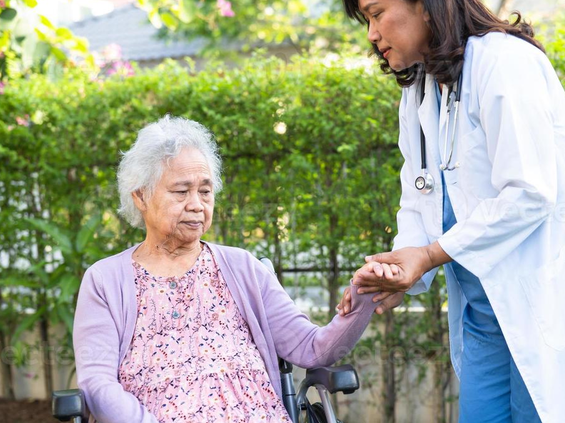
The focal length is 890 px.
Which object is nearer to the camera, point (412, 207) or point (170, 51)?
point (412, 207)

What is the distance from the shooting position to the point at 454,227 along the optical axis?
2110 mm

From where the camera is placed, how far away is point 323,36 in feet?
43.4

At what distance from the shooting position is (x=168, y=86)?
4.66 metres

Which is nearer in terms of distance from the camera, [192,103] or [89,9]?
[192,103]

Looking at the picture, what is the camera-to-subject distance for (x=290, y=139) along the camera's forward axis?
4476 millimetres

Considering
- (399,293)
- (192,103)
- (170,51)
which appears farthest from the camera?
(170,51)

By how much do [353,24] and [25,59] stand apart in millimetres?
7270

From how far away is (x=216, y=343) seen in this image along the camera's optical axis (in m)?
2.59

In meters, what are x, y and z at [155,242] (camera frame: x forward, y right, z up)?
(2.73, -0.39, -0.10)

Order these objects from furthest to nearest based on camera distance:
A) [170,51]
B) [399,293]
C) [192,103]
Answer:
[170,51] > [192,103] > [399,293]

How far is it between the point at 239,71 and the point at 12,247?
68.8 inches

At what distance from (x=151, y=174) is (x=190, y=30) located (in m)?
11.3

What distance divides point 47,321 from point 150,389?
2.94 metres

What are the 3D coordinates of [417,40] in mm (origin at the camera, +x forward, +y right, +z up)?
(2252, 341, 434)

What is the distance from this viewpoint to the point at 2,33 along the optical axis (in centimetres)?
541

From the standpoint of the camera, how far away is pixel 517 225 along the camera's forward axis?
202 cm

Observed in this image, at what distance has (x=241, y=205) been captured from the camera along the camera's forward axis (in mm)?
4647

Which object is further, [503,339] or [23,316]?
[23,316]

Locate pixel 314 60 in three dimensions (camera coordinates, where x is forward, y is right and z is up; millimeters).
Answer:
(4475, 161, 759)

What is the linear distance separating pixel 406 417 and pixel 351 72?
180cm

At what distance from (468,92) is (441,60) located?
0.11 meters

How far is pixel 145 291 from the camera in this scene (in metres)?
2.63
